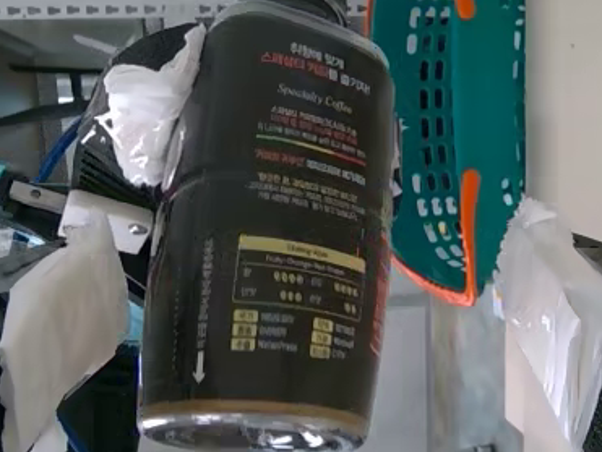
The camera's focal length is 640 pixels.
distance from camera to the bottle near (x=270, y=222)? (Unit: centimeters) 16.3 cm or so.
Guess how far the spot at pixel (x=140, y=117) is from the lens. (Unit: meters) 0.196 m, roughly.
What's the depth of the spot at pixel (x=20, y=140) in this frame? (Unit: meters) About 1.573 m from the camera.
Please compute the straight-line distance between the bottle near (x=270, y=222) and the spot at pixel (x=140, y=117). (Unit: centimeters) Roughly 6.1 cm in a straight line.
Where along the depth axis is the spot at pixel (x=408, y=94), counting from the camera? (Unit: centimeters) It's about 79.1 cm away.
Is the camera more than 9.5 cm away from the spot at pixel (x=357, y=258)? yep
